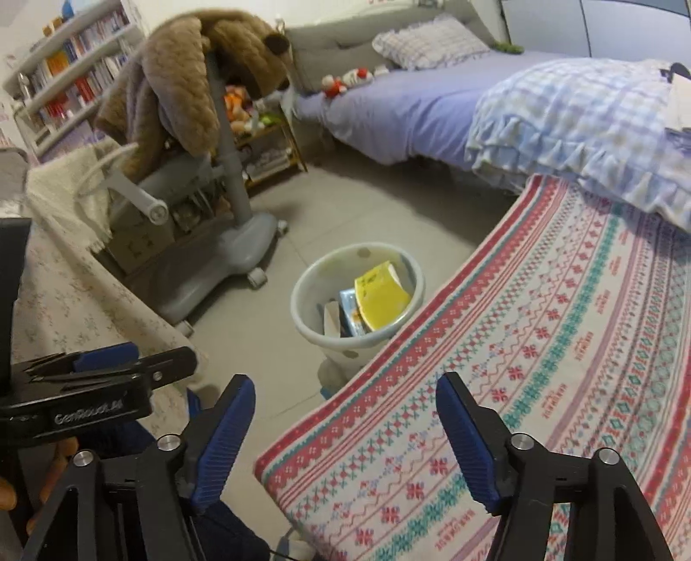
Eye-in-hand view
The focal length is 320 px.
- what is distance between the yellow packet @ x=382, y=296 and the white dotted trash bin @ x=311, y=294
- approx. 13cm
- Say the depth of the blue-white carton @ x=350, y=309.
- approx. 50cm
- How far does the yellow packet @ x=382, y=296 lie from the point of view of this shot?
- approx. 47cm
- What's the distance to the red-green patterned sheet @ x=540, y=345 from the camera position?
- approx. 26cm
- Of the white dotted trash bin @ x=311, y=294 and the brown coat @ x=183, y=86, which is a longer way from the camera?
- the brown coat
